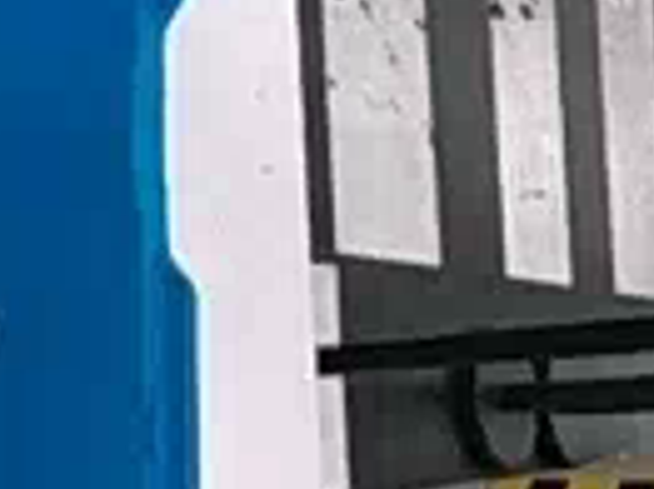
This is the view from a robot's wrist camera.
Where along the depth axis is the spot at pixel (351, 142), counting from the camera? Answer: 205.3 cm
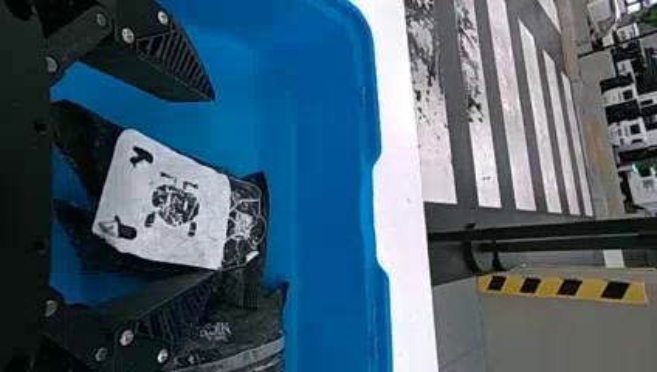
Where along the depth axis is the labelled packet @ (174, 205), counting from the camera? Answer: 16.9 cm
